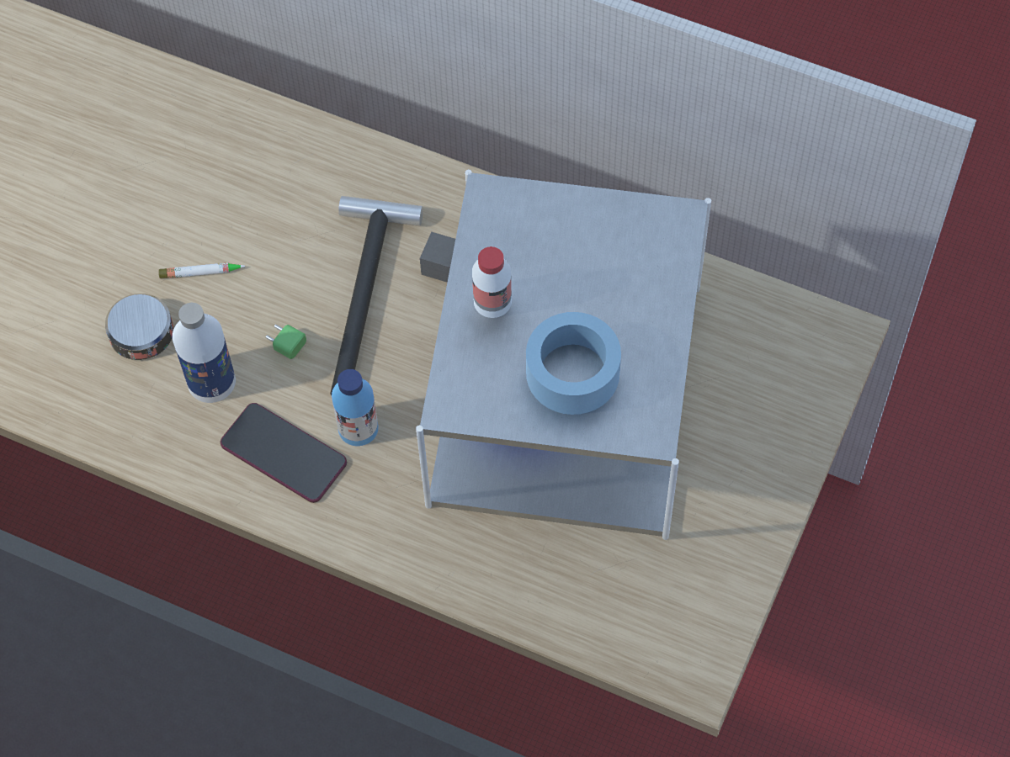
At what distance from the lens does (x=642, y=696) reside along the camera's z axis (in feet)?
8.08

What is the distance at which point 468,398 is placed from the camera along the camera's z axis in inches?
94.90

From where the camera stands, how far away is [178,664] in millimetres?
2360

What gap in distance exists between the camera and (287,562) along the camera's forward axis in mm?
3540

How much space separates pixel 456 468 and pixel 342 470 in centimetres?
14.5

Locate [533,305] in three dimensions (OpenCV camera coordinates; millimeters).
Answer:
(34, -87, 2468)

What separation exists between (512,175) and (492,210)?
69.7cm

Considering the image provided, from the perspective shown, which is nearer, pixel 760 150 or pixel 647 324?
pixel 647 324

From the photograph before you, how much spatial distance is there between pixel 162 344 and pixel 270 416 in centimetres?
17.6

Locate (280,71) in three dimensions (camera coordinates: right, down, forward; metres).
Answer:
(-0.353, -0.483, 3.257)

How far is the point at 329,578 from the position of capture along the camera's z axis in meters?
3.52

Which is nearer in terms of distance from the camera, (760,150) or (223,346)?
(223,346)

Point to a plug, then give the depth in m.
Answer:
[288,341], 2.670 m

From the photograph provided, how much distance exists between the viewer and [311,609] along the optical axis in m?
3.50

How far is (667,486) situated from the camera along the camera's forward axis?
257.4 centimetres

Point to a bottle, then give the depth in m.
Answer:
[491,283], 2.396 m

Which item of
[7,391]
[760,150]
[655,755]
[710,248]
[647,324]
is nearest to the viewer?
[647,324]

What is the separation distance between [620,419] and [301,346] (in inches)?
19.77

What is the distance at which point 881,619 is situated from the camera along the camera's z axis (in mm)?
3473
